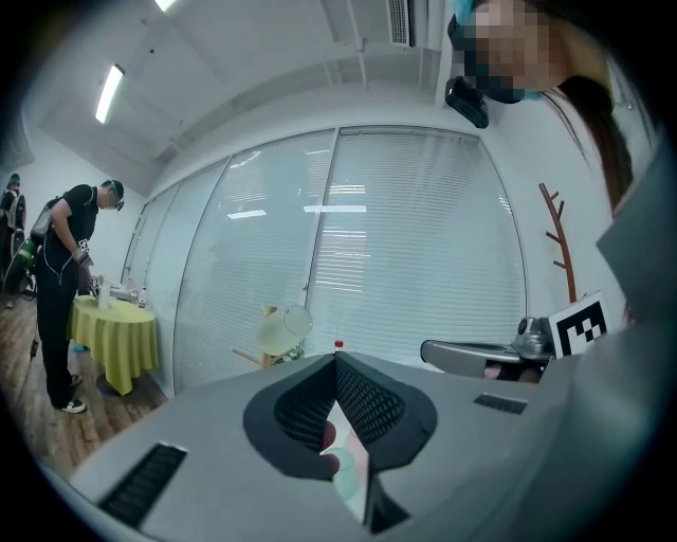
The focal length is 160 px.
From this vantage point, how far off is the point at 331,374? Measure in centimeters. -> 8.9cm.
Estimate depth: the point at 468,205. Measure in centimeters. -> It's roughly 66.8cm from the lens.
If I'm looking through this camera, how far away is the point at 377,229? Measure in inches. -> It's roughly 29.1in from the lens.
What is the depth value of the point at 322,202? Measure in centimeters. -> About 82.2cm.
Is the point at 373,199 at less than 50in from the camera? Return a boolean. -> true
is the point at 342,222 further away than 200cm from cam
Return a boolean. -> false
